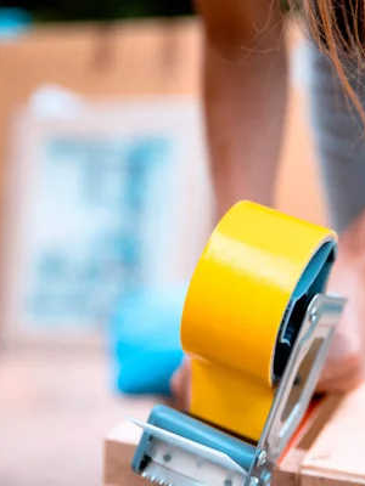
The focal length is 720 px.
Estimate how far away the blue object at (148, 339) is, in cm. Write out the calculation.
Opposite edges: (148, 288), (143, 394)
Physical size: about 16.2 cm
Size in pixels = sqrt((148 - 143)^2 + (394 - 288)^2) = 106 px
Depth = focal length * physical size / size in pixels = 720 * 16.2 / 106 = 110.0 cm
